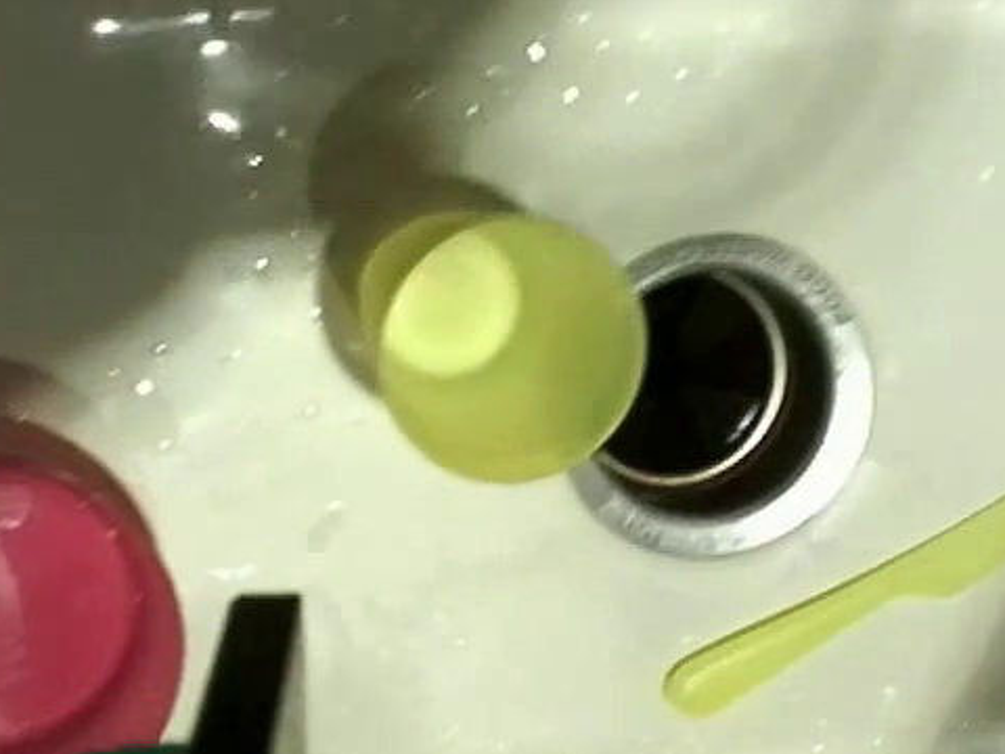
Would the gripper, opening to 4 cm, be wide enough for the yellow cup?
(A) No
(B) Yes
A
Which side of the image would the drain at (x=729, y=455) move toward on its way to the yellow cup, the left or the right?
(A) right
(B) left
B
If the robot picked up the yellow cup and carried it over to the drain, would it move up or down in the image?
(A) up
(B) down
B
